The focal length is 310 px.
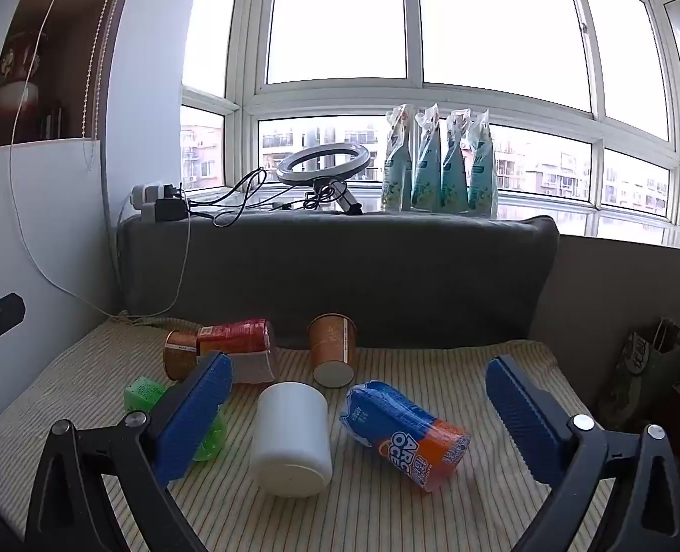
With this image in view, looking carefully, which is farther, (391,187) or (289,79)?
(289,79)

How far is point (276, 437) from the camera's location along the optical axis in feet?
0.72

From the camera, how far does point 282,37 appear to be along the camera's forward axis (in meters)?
1.00

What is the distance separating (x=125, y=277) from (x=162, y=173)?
0.32 m

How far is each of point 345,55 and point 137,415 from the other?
4.358ft

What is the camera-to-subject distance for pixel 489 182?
552mm

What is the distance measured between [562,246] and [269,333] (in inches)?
18.53

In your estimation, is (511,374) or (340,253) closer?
(511,374)

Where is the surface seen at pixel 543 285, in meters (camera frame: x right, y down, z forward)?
(0.341, 0.017, 0.435)

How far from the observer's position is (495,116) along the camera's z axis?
3.250 feet

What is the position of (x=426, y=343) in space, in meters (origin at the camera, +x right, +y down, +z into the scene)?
(0.141, 0.111, 0.486)

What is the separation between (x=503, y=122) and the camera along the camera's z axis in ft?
3.29

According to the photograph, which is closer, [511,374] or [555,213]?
[511,374]

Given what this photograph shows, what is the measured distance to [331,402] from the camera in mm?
354

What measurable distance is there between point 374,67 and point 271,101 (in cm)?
43.7

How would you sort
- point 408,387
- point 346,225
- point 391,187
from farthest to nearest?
point 391,187 → point 346,225 → point 408,387

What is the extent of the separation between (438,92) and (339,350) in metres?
1.09

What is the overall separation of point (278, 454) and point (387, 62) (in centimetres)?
128.9

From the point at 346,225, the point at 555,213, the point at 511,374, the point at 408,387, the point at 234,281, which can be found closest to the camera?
the point at 511,374

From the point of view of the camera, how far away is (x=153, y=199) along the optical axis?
0.51 m

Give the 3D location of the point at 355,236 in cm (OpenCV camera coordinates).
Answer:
(2.3, -5.9, 45.8)

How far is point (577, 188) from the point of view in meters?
1.05

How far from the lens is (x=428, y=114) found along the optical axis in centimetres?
55.9
